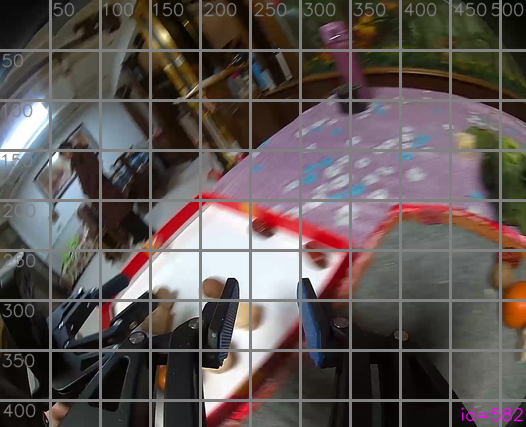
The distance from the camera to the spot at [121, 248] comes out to 238.8 centimetres.
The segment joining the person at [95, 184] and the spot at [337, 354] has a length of 225.8 centimetres.
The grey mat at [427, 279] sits 11.2 centimetres from the camera.
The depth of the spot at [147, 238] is 211.4 centimetres.
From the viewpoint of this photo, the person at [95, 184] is 144.5 centimetres away.
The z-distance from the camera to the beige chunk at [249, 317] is 14.8 centimetres.
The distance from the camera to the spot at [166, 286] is 23.8 centimetres.
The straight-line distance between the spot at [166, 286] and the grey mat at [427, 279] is 28.3 centimetres.
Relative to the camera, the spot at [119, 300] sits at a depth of 25.5 centimetres.
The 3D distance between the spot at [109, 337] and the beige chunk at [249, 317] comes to 11.4 centimetres.
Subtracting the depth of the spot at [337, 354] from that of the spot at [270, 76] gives 111.4 centimetres.
